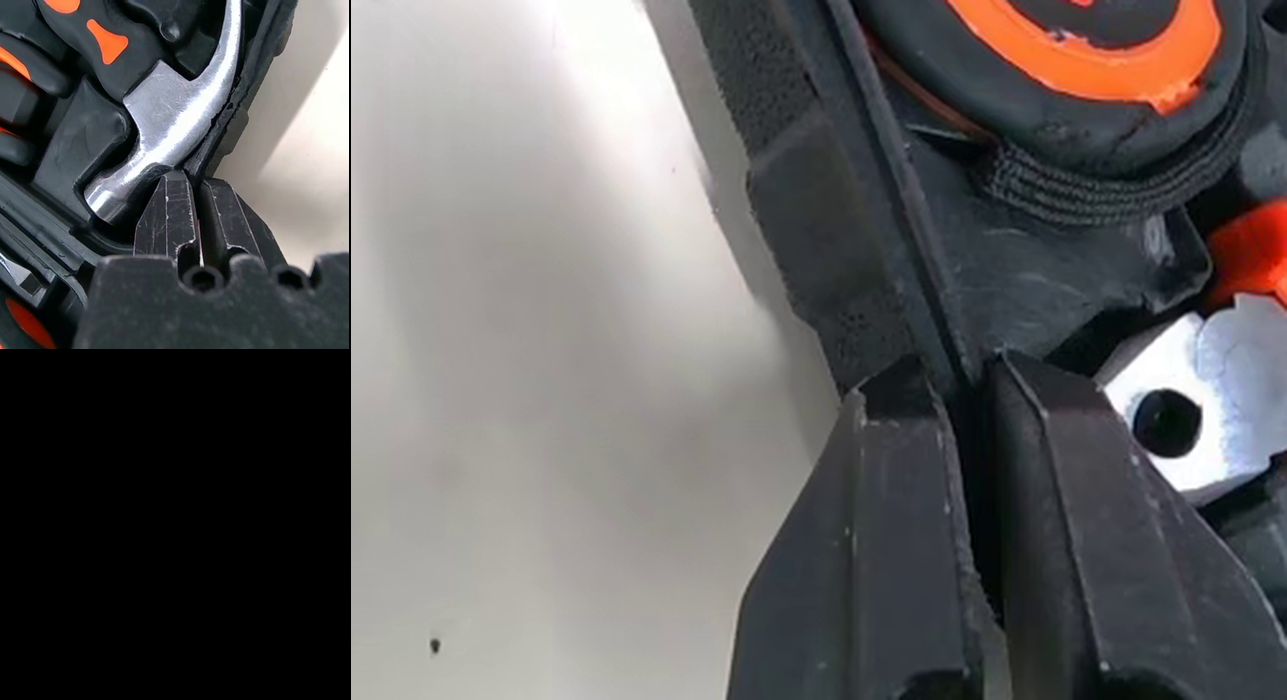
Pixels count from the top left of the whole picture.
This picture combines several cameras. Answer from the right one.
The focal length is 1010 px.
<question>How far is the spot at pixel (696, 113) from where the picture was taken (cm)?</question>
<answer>13.2 cm</answer>
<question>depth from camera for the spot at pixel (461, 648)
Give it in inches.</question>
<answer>4.0 in</answer>
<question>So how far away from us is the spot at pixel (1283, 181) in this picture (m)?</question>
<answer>0.132 m</answer>
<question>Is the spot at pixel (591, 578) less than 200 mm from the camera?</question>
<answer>Yep</answer>
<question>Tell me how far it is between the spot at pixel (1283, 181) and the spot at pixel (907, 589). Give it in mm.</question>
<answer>96 mm</answer>
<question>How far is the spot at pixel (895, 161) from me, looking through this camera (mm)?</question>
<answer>99 mm</answer>
